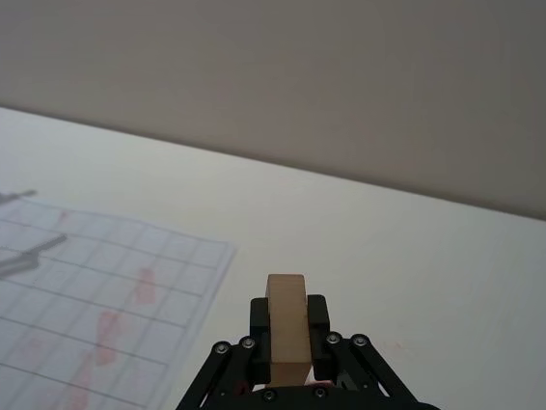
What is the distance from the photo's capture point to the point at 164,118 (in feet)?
1.48

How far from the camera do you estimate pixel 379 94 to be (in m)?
0.37

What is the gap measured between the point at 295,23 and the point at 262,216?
0.18m

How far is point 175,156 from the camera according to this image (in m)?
0.43

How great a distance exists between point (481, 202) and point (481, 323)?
0.16 metres

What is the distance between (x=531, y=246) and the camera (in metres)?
0.35

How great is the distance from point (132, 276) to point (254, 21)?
25.5 cm

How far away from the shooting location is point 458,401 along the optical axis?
0.815 ft

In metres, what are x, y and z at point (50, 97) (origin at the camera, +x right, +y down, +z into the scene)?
(-0.278, -0.134, 0.478)

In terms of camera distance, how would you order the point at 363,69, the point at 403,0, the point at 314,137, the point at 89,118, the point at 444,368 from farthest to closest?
the point at 89,118 > the point at 314,137 > the point at 363,69 > the point at 403,0 > the point at 444,368

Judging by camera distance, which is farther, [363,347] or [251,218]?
[251,218]

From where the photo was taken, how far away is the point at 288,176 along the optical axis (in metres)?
0.41

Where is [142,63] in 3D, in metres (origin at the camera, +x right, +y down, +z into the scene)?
(-0.143, -0.155, 0.417)

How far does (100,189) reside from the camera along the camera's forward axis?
1.247 ft

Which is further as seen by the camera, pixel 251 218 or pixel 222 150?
pixel 222 150

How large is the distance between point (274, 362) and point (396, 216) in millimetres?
261

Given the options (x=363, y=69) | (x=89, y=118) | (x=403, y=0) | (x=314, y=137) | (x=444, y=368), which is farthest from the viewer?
(x=89, y=118)

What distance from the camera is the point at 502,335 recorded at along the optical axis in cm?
28.4

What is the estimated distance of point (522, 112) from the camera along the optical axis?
343 mm

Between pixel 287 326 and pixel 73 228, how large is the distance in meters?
0.27

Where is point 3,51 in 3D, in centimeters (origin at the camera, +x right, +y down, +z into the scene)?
(-32.2, -18.3, 45.7)

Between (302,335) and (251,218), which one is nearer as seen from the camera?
(302,335)

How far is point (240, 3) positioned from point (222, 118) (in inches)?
4.81
